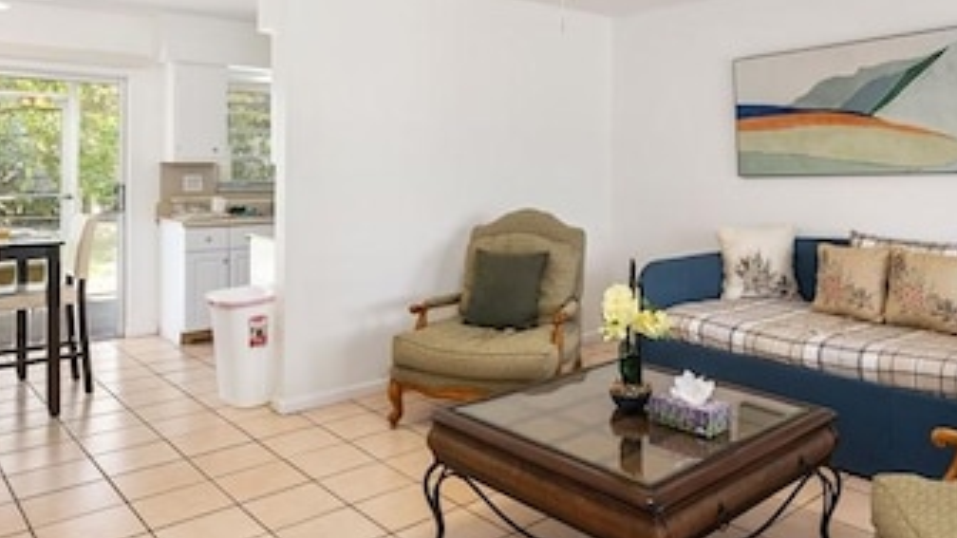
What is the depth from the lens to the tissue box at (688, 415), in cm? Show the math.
Edges: (645, 410), (732, 421)
Physical size across the line of sight ≈ 27.6 cm
Apparent size = √((732 - 645)² + (421 - 410)²) = 88 px
Focal length ≈ 780 px
Distance from the camera = focal length · physical size / apparent size = 780 · 27.6 / 88 = 244.6 cm
